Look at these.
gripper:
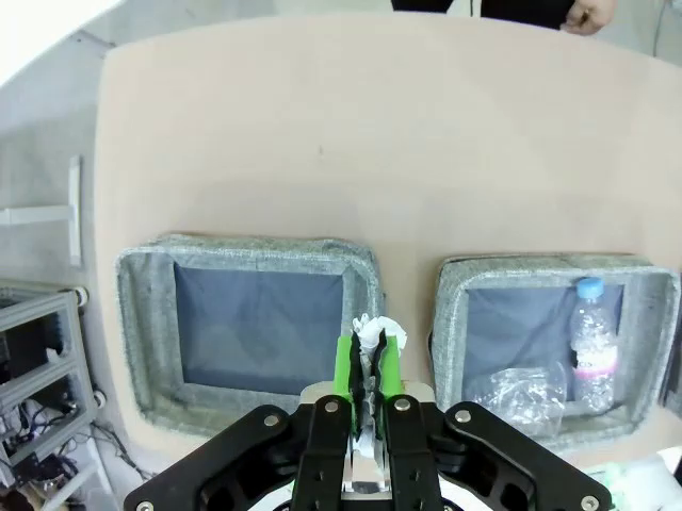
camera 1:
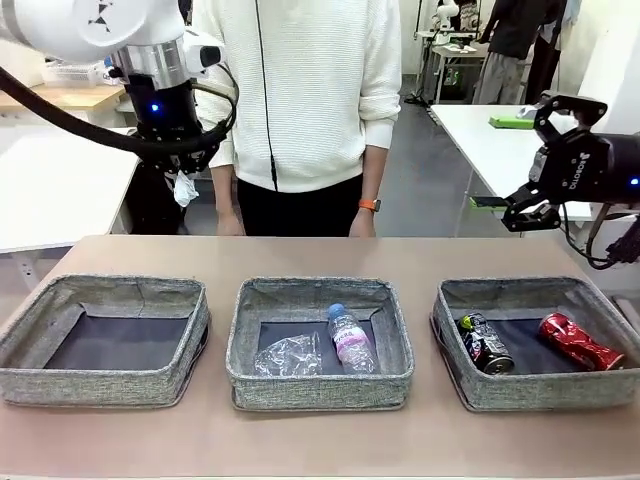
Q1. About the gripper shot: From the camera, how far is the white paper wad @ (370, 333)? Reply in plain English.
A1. 14.2 centimetres.

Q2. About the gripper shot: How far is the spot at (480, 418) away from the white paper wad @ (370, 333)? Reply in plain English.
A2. Somewhere around 5.5 centimetres.

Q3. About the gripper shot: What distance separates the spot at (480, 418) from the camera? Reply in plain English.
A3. Close to 9.9 centimetres.

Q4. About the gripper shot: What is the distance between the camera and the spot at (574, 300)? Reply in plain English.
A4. Looks like 40.6 centimetres.

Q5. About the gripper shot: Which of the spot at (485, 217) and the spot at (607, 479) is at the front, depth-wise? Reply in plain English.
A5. Should be the spot at (485, 217).

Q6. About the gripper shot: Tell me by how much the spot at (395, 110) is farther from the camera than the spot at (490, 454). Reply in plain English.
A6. Roughly 31.2 centimetres farther from the camera.

